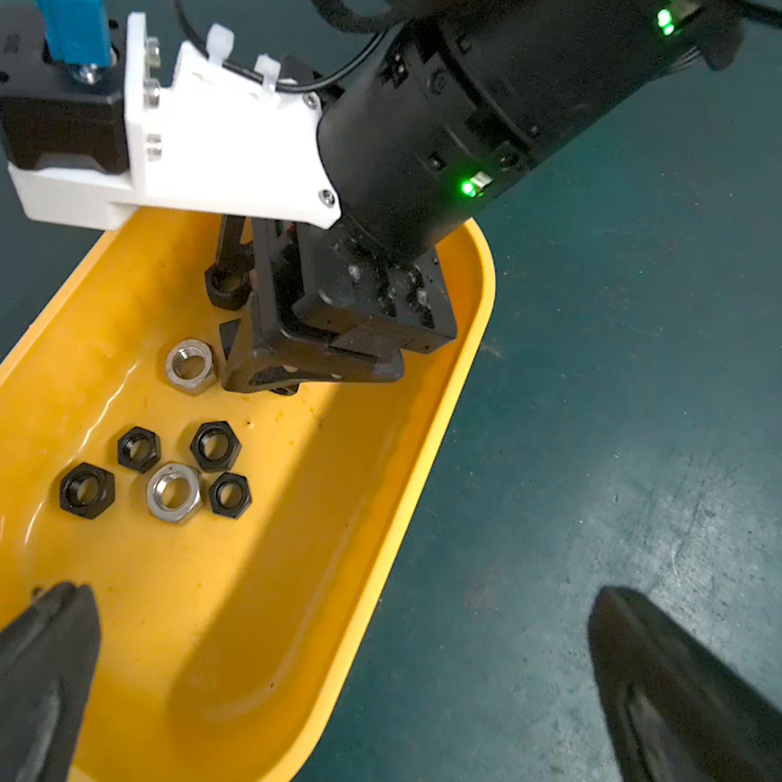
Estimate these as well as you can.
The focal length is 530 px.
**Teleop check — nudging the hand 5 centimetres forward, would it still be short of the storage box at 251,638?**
Yes

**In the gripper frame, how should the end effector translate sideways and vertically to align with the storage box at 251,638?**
4.0 centimetres to the left, 12.9 centimetres down

